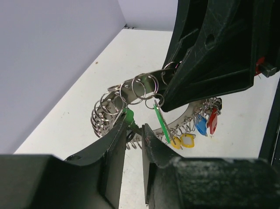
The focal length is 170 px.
which is nearer, the surface at 155,36 or the surface at 267,55 -> the surface at 267,55
Give me the depth of the surface at 262,114. Use mm. -> 437 mm
Looking at this photo, what's the depth of the surface at 116,69, in mm? -> 716 mm
The surface at 277,78 or the surface at 75,131, which one's closer? -> the surface at 277,78
Range to the surface at 43,75, in mm? -> 632 mm
I'm wondering how far the surface at 155,36 is from the surface at 75,131. Use mm. -> 525 mm
